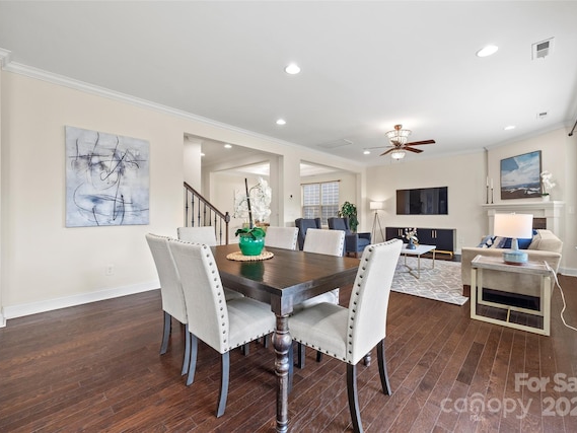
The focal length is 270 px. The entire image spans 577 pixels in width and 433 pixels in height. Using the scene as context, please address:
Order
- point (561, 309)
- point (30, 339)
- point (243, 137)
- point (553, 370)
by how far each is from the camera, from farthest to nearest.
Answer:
1. point (243, 137)
2. point (561, 309)
3. point (30, 339)
4. point (553, 370)

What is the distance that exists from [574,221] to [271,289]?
5.99m

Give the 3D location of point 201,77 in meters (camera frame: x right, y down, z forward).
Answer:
(-0.98, -1.57, 3.04)

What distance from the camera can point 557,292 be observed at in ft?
11.7

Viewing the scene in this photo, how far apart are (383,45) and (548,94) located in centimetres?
270

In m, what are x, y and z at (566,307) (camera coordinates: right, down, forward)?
(3.22, 1.06, 3.02)

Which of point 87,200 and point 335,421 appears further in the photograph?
point 87,200

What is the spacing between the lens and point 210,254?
140 cm

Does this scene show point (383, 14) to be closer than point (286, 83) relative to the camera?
Yes

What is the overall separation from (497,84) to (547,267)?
214 cm

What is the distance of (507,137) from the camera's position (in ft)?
17.5

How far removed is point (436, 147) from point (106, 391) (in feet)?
22.8

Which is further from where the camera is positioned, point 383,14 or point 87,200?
point 87,200

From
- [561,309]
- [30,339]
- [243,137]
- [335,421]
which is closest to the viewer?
[335,421]

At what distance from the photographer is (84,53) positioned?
2.61 metres

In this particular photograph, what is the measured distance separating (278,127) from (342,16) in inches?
108

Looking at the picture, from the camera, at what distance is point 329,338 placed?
1.44m

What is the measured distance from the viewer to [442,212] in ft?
22.7

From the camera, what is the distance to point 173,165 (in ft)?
13.1

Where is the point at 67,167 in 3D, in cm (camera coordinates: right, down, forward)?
(-253, -56, 312)

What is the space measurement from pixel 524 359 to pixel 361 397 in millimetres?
1397

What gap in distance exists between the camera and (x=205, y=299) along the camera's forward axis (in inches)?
59.3

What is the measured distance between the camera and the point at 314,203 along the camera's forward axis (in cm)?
976
